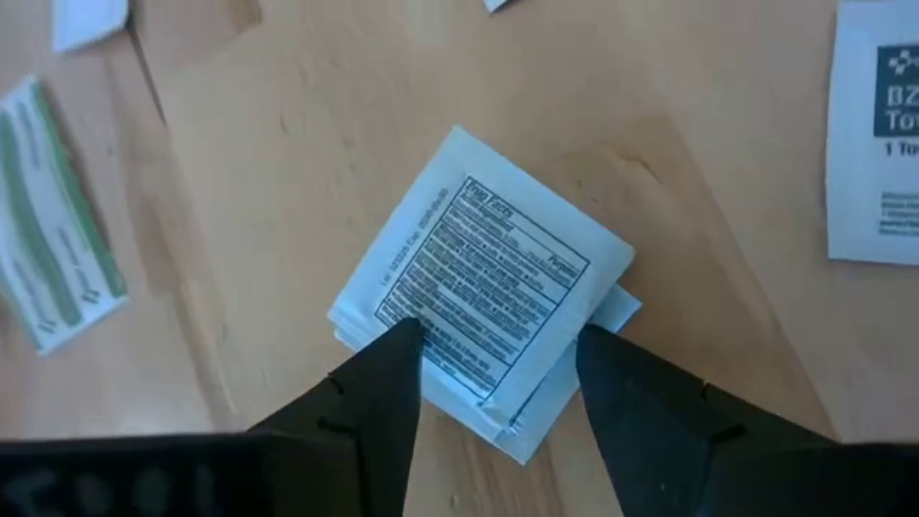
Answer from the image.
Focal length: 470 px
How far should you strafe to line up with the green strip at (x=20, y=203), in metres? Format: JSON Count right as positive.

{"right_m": -0.161}

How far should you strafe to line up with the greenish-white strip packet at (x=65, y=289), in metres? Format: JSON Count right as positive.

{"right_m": -0.140}

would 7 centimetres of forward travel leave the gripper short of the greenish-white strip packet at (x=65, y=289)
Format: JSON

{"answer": false}

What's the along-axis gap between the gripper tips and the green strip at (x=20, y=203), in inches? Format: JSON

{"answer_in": 2.2}

